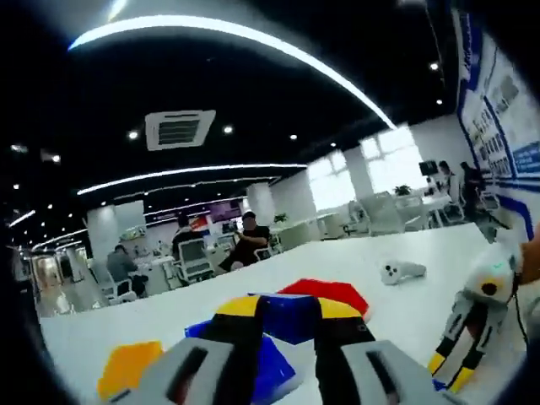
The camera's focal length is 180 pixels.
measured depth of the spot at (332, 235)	4621 mm
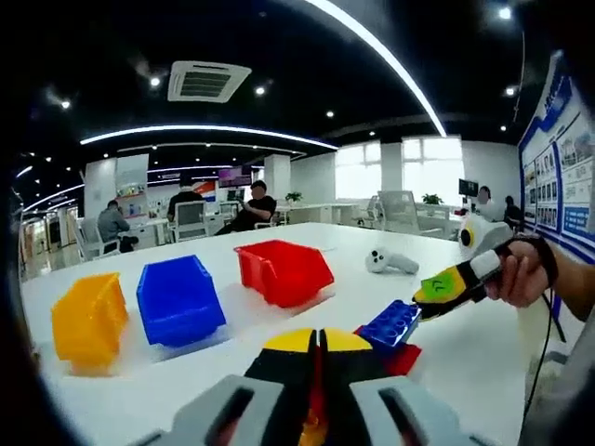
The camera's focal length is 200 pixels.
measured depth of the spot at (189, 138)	3511 mm
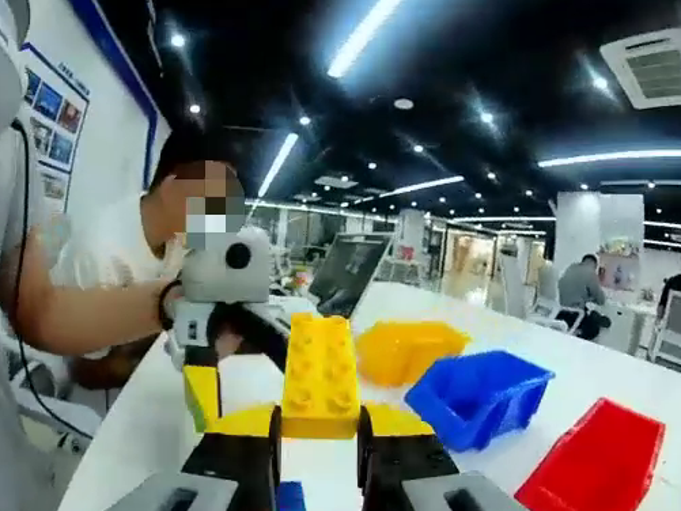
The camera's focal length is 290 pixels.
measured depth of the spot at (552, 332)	793 mm
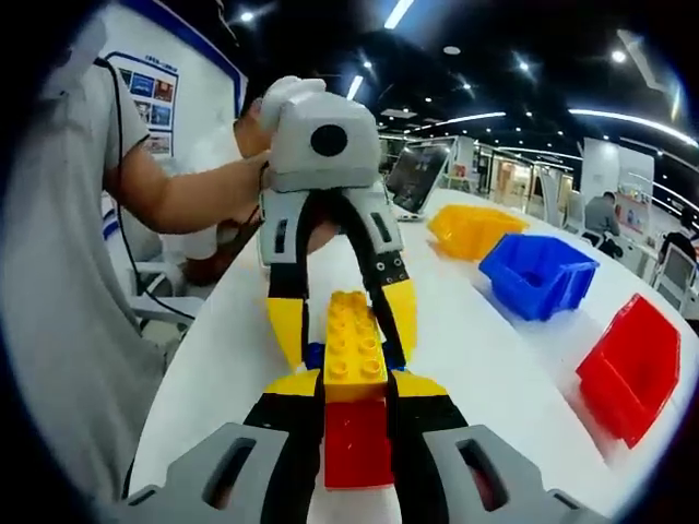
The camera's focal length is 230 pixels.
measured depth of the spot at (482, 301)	261 mm
